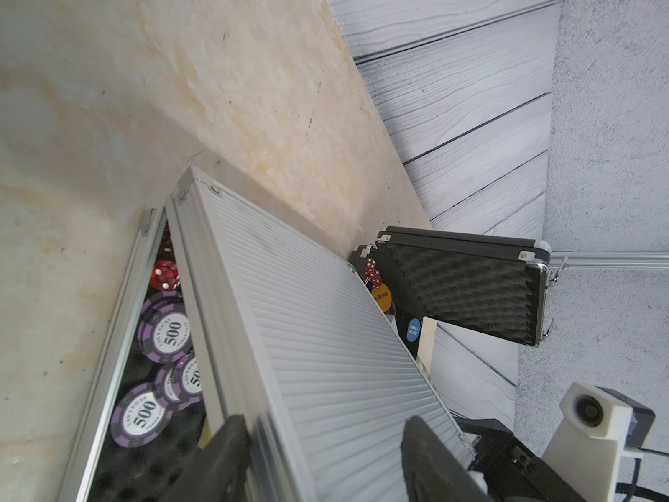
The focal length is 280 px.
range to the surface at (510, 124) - 510 mm.
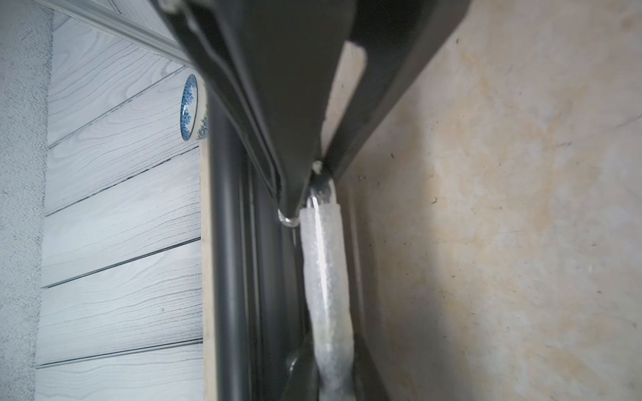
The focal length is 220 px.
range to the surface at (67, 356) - 408 mm.
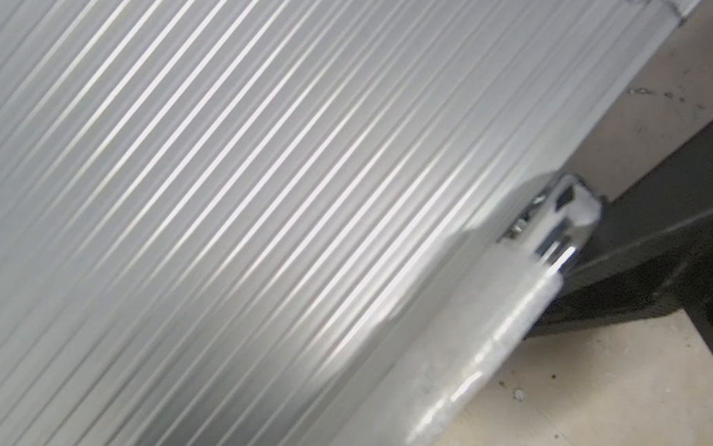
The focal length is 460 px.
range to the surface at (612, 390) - 186 mm.
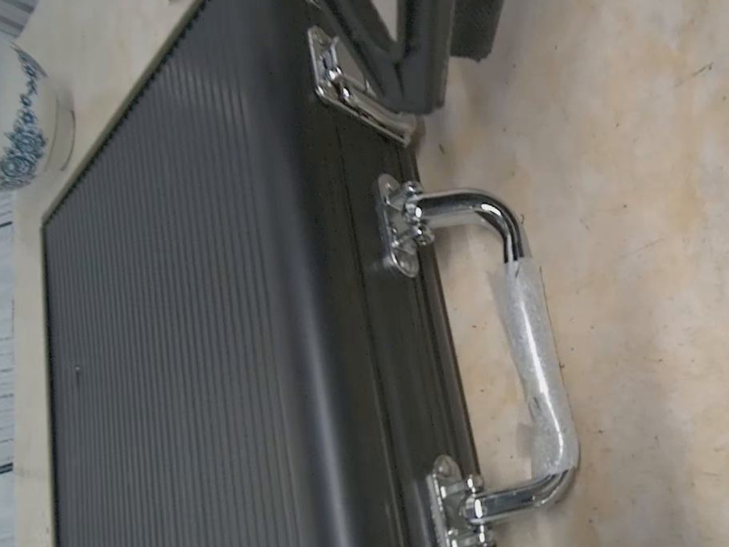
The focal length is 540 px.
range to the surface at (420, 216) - 193 mm.
